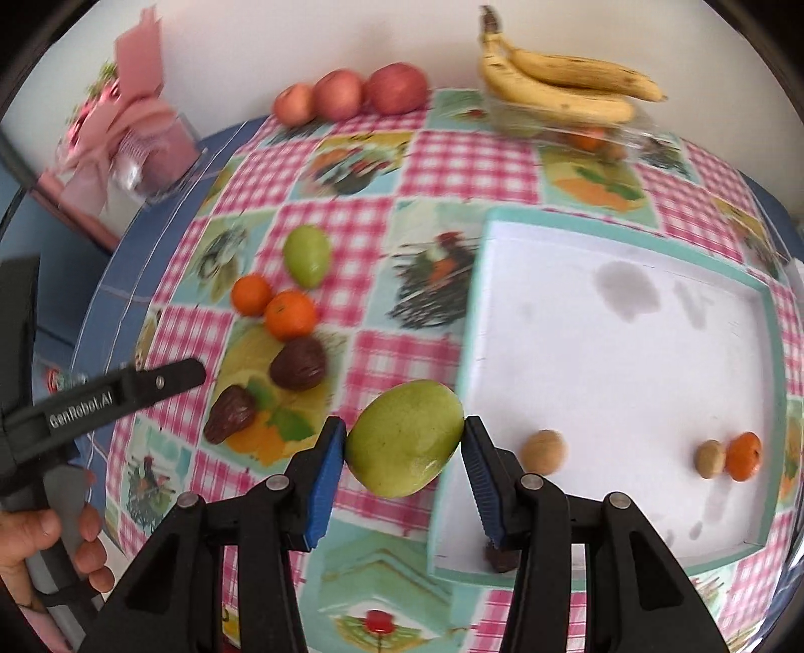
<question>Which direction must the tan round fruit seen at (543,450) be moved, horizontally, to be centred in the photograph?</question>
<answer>left</answer>
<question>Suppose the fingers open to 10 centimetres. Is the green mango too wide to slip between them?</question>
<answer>no</answer>
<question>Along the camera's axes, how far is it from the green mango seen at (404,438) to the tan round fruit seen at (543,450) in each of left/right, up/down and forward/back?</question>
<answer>7.3 centimetres right, 2.3 centimetres down, 3.9 centimetres forward</answer>
